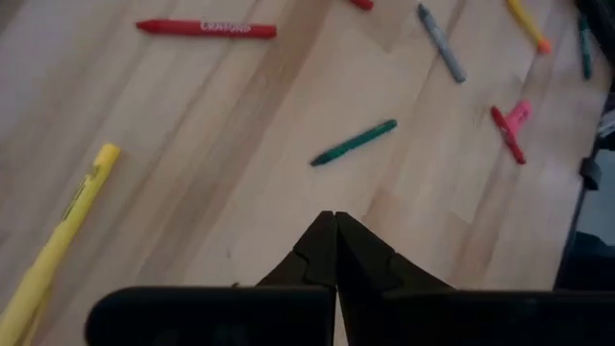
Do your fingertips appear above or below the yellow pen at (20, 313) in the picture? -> Above
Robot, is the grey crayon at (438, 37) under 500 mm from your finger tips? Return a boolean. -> True
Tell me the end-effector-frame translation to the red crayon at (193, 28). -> 83 mm left, 76 mm up, 116 mm forward
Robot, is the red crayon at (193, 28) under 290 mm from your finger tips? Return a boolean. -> True
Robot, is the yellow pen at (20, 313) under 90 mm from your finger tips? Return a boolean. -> False
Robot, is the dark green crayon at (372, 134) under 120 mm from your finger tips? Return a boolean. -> False
